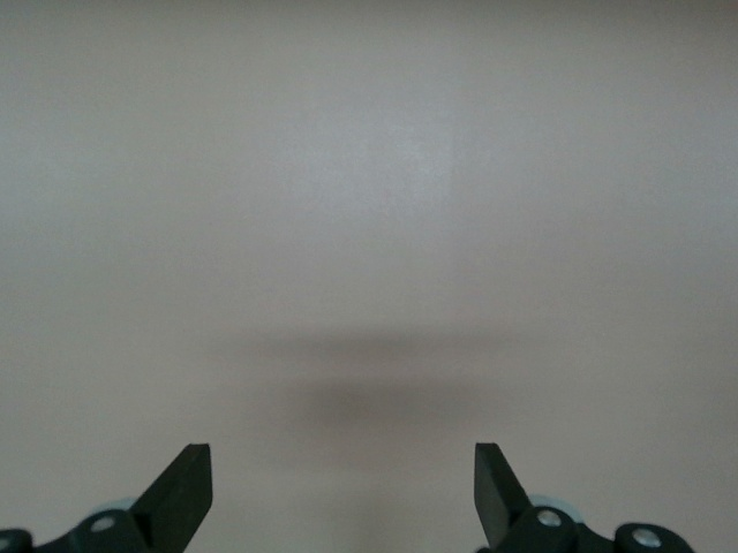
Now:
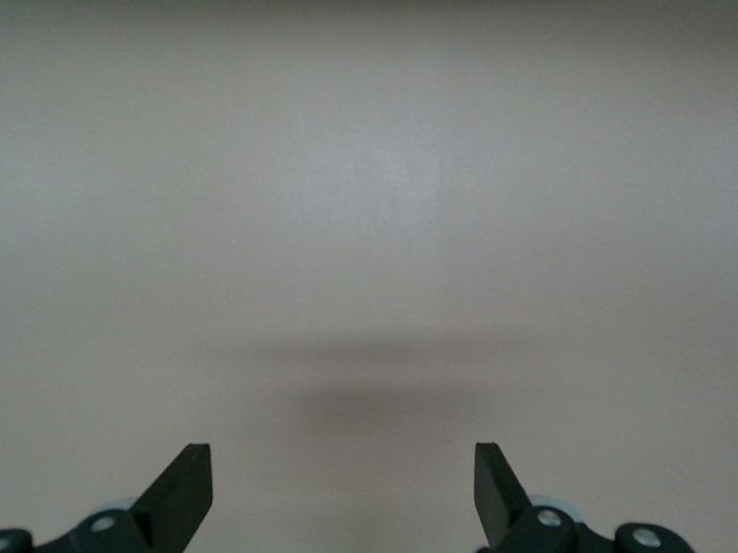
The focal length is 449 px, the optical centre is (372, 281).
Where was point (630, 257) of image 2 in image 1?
[646, 235]
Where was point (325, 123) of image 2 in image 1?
[338, 97]
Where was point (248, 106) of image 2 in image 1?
[259, 79]
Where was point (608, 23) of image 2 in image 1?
out of view
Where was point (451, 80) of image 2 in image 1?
[467, 52]
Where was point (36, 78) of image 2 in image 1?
[44, 50]
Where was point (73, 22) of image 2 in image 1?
out of view
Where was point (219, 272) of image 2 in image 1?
[230, 248]
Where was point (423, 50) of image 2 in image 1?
[439, 21]
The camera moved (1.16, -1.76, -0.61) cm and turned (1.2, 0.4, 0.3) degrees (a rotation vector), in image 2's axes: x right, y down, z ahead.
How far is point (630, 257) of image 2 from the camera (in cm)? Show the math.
In image 1: (646, 235)
Lens distortion: small
Without the rotation = (646, 235) rotated by (-1.2, -0.4, -0.3) degrees = (641, 243)
Parallax in y = 243 - 257 = -14 px
Pixels from centre = 243 - 281 = -38 px
Depth = (focal length × move down - pixels from centre × move ahead) / parallax = (449 × (-1.76) - (-38) × (-0.61)) / (-14) = (-790.24 - 23.18) / (-14) = -813.42 / (-14) = 58.1 cm
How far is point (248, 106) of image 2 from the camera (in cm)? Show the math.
In image 1: (259, 79)
Lens distortion: small
Without the rotation = (259, 79) rotated by (-1.2, -0.4, -0.3) degrees = (256, 90)
Parallax in y = 90 - 106 = -16 px
Pixels from centre = 90 - 281 = -191 px
Depth = (focal length × move down - pixels from centre × move ahead) / parallax = (449 × (-1.76) - (-191) × (-0.61)) / (-16) = (-790.24 - 116.51) / (-16) = -906.75 / (-16) = 56.7 cm
